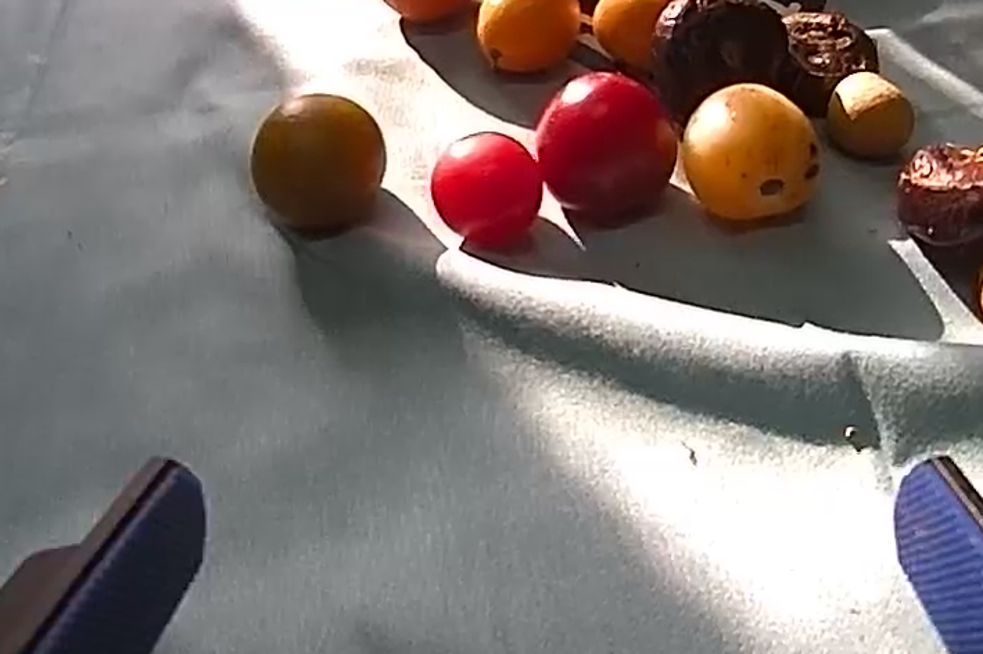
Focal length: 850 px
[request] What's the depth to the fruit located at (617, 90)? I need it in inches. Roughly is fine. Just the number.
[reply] 9
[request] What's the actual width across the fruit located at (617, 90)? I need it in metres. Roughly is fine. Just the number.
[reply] 0.04
